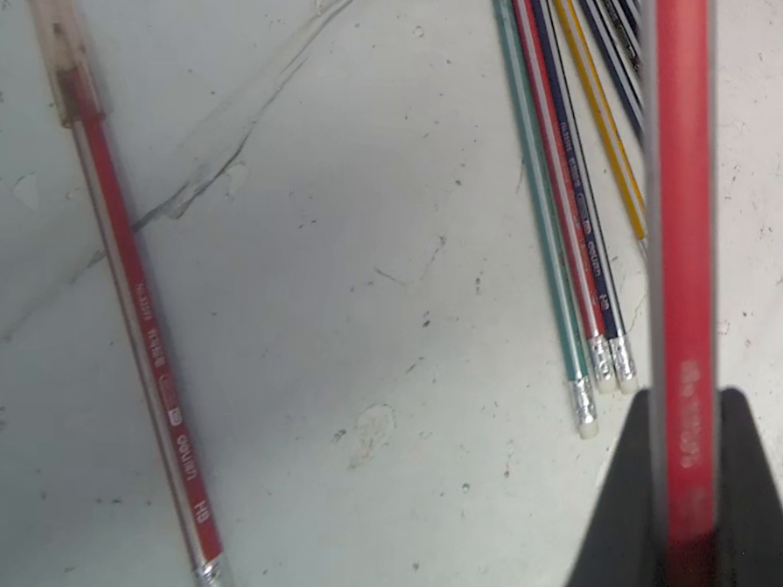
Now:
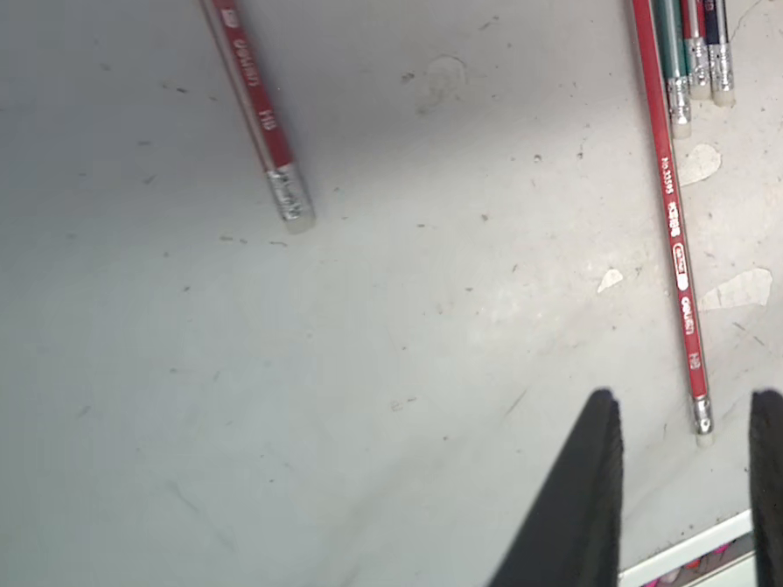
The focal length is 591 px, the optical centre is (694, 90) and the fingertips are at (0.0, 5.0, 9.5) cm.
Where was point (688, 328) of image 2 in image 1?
out of view
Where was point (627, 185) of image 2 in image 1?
[554, 495]
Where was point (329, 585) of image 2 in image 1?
out of view
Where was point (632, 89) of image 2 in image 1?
[548, 396]
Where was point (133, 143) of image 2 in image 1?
[57, 573]
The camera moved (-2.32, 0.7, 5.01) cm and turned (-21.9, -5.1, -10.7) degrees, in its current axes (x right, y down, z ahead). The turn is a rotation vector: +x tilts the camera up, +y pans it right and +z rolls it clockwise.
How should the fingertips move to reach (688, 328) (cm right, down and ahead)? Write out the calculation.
Same point in image 1: out of view, so can't triangulate
Depth by eye ≈ 20.5 cm
Right of the camera ≈ -0.2 cm
Down from the camera ≈ 7.7 cm
From the fingertips = (right, down, depth) - fingertips = (-0.2, 7.7, 20.5) - (0.0, 5.0, 9.5) = (-0.2, 2.7, 11.0) cm
Between the fingers? no
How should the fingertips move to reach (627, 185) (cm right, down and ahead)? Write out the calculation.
Same point in image 1: (554, 495)
Lens distortion: small
Corrected for the turn = (554, 495) rotated by (21.9, 5.1, 10.7) degrees = (584, 196)
Disparity in x = 584 - 627 = -43 px
Pixels from centre = 584 - 694 = -110 px
Depth = (focal length × move right - pixels from centre × move ahead) / disparity = (591 × (-2.32) - (-110) × 5.01) / (-43) = (-1371.12 - (-551.1)) / (-43) = -820.02 / (-43) = 19.1 cm
Right of the camera ≈ -2.2 cm
Down from the camera ≈ 2.9 cm
From the fingertips = (right, down, depth) - fingertips = (-2.2, 2.9, 19.1) - (0.0, 5.0, 9.5) = (-2.2, -2.1, 9.6) cm
Between the fingers? no
